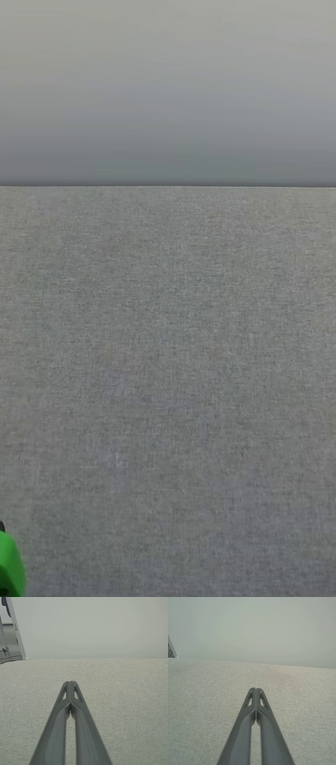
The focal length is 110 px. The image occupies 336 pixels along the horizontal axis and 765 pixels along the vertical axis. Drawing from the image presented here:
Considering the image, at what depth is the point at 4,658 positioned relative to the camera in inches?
48.62

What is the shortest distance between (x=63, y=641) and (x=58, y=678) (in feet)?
1.257

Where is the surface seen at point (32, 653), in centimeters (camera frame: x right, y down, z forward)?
(-33.3, -18.3, 69.2)

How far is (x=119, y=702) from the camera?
0.281 m

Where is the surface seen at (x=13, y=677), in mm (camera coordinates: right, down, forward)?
(-233, -13, 346)

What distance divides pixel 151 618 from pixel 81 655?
392 mm

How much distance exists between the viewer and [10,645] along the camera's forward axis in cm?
155.7

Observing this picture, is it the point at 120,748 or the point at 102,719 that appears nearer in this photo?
the point at 120,748

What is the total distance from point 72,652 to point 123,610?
332mm

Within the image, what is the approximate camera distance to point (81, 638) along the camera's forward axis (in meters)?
0.641

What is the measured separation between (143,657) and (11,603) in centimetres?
79.2

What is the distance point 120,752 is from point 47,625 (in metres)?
0.631

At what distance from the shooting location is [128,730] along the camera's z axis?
0.760ft

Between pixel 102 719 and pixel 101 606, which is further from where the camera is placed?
pixel 101 606

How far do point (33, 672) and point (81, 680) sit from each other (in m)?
0.165

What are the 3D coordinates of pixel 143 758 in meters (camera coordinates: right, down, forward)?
(0.096, 0.125, 0.199)

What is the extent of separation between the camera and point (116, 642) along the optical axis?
66.2cm

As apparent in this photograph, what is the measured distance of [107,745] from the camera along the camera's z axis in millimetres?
209

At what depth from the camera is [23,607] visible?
52.8 centimetres

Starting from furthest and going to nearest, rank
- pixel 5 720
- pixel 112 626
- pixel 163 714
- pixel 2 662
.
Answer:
1. pixel 2 662
2. pixel 112 626
3. pixel 163 714
4. pixel 5 720

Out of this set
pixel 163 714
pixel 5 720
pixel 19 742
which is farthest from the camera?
pixel 163 714

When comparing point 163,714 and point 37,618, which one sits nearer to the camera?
point 163,714

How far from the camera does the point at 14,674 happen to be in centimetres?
36.0
